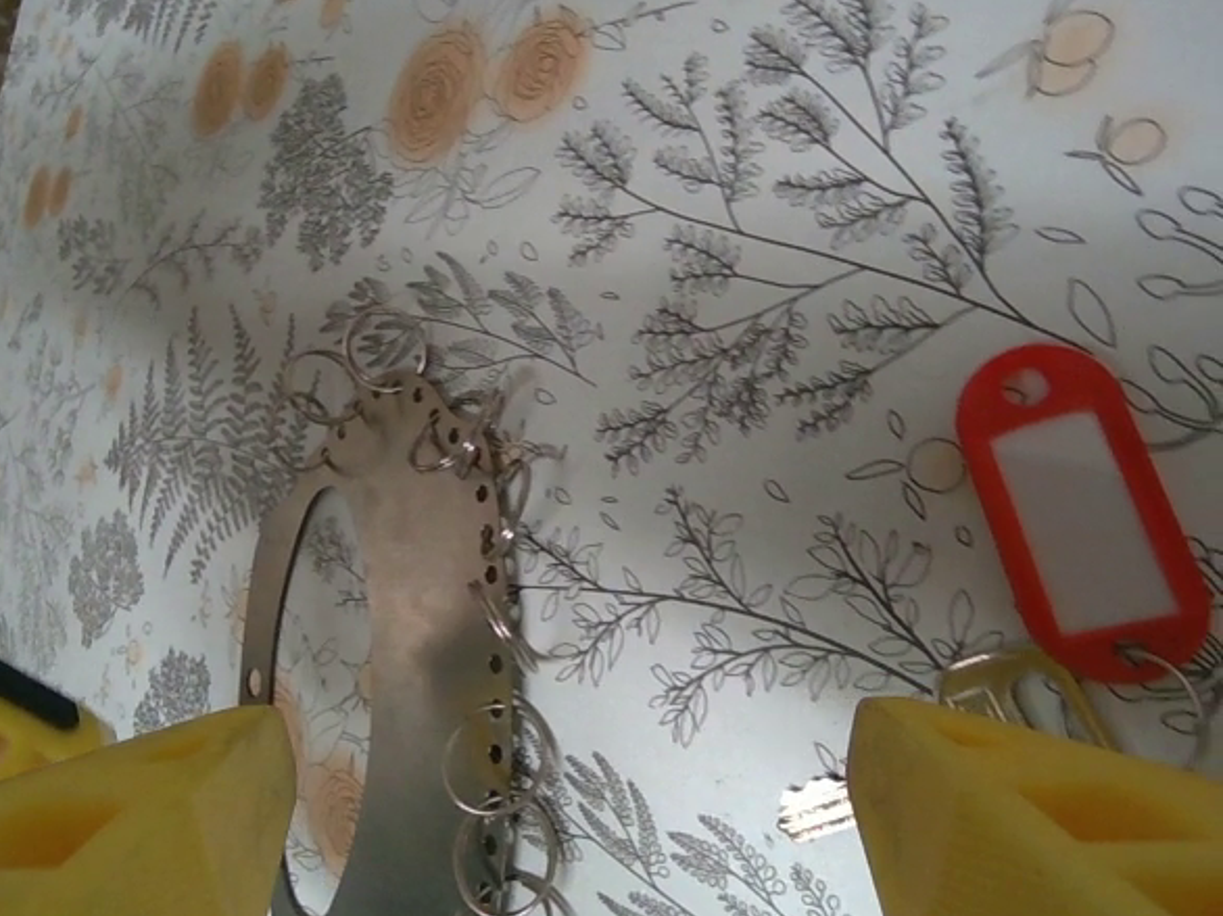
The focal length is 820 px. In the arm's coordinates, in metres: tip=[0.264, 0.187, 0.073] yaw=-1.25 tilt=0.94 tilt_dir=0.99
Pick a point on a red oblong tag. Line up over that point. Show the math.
Red oblong tag: at (1100, 566)
Where the gripper would land: (801, 702)
Gap right in the picture: about 0.048 m
Gap up in the picture: about 0.020 m
Picture right, in the arm's axes = (cos(yaw), sin(yaw)) = (cos(-1.25), sin(-1.25)) = (0.315, -0.949)
Picture up, in the arm's axes = (-sin(yaw), cos(yaw)) = (0.949, 0.315)
Move = gap right * picture right + gap up * picture up = 0.048 * (0.315, -0.949) + 0.020 * (0.949, 0.315) = (0.034, -0.039) m
Target = tip + move = (0.264, 0.187) + (0.034, -0.039) = (0.298, 0.148) m
Length of the move = sqrt(0.034^2 + (-0.039)^2) = 0.052 m
Lined up already (within 0.02 m)? 0.052 >= 0.02, so no
